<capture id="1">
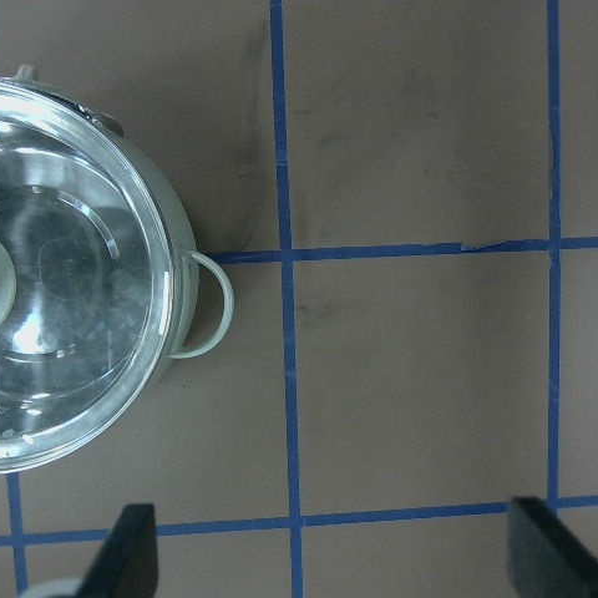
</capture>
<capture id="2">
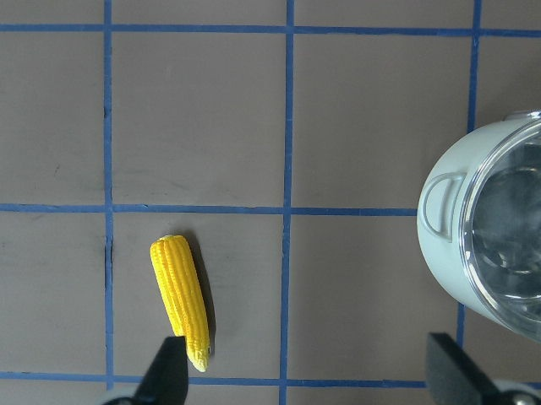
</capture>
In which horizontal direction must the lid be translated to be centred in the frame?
left
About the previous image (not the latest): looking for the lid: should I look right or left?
left
